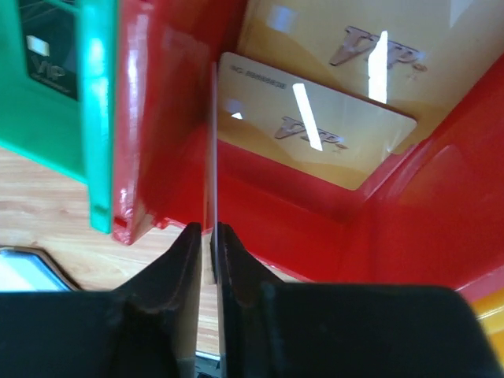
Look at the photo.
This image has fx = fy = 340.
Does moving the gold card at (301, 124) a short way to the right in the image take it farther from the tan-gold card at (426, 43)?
no
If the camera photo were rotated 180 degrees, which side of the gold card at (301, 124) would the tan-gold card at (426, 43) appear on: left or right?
left
